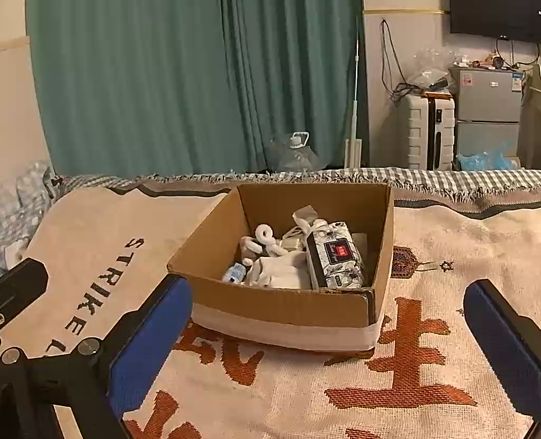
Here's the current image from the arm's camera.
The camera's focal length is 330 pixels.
Could you estimate how far the red label near (339, 250) is from the camera?
About 33.7 centimeters.

Which is further into the scene, the spot at pixel (328, 65) or the spot at pixel (270, 436)?
The spot at pixel (328, 65).

How far is the open cardboard box near (277, 305) from me, looking through this camera?
About 29.1 centimeters.

